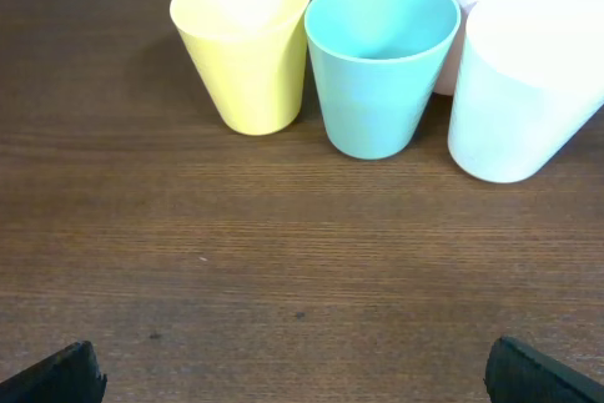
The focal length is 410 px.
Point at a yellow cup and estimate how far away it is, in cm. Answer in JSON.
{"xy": [253, 74], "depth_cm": 22.7}
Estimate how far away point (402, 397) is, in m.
0.188
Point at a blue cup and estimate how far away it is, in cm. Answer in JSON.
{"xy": [381, 34], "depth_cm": 24.6}
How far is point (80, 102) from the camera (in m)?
0.314
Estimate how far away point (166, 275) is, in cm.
23.1
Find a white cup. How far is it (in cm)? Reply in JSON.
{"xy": [555, 46], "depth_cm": 19.4}
